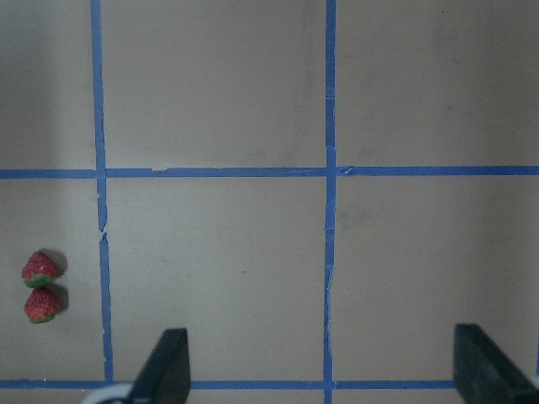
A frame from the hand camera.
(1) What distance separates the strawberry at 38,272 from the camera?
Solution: 44.9 cm
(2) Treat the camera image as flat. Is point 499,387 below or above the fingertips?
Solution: below
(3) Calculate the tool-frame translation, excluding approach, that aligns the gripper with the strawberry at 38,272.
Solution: 27.0 cm left, then 6.8 cm down
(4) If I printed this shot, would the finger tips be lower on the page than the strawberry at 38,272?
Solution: yes
